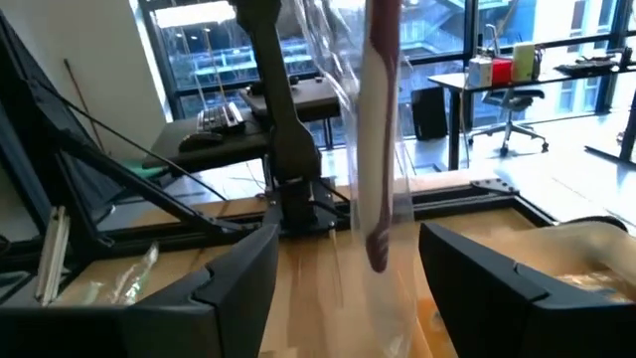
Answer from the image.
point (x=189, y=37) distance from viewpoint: 3.16 meters.
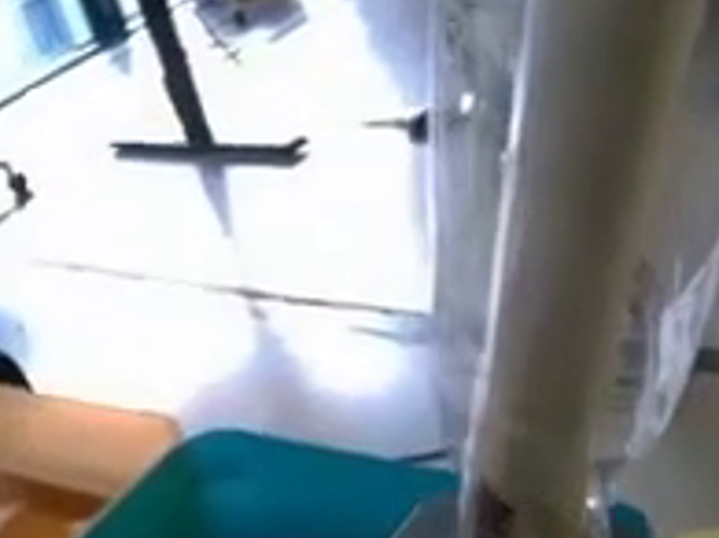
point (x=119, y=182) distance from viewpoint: 3.50 meters.
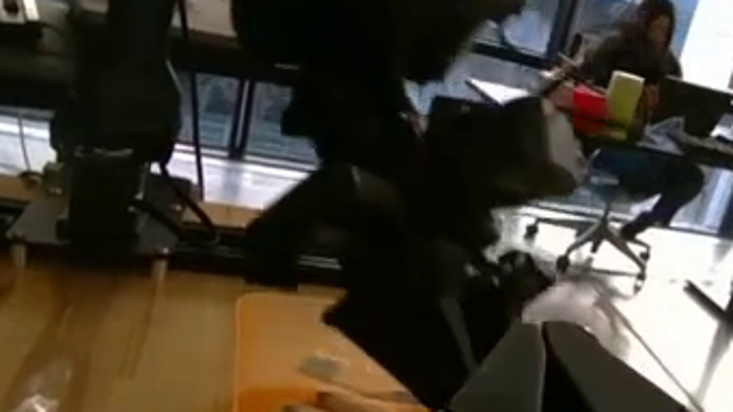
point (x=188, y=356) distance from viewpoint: 0.53 meters.
